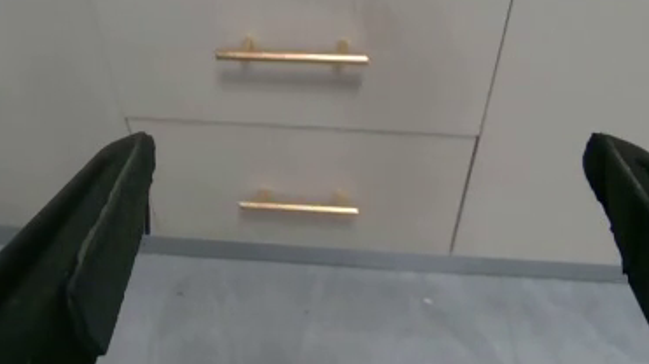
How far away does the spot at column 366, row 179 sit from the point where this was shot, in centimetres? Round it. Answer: 70 cm
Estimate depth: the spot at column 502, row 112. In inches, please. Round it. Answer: 24 in
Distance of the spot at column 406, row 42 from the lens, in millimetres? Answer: 557 mm
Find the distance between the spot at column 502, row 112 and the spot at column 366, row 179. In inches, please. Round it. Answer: 7 in
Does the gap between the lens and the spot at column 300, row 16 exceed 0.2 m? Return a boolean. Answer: True
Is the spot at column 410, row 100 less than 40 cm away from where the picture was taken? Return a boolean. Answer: False
